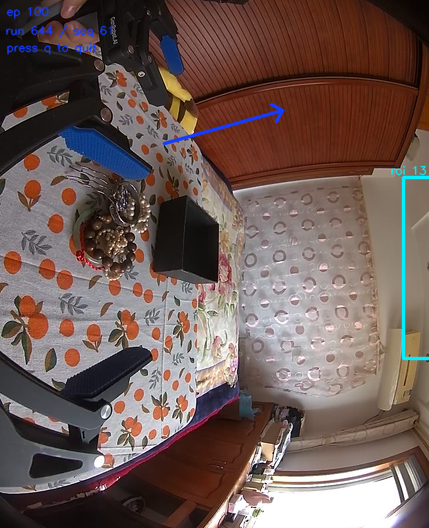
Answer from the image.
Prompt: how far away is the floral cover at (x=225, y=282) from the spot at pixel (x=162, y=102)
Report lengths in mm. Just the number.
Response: 1199

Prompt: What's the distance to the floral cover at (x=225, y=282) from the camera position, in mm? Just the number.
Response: 1300

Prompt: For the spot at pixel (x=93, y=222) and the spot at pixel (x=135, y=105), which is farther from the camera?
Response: spot at pixel (x=135, y=105)

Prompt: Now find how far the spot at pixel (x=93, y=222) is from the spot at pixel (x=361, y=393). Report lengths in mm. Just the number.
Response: 2564

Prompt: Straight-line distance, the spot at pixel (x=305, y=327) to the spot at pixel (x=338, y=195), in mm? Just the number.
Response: 1520

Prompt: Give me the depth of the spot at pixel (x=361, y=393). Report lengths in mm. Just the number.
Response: 1447

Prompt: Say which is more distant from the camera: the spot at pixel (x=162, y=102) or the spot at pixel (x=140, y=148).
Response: spot at pixel (x=140, y=148)

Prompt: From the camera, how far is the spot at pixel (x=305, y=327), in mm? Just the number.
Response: 1897

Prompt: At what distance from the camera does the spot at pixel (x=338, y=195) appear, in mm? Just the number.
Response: 1977

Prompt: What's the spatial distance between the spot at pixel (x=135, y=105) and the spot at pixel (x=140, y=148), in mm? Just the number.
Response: 100

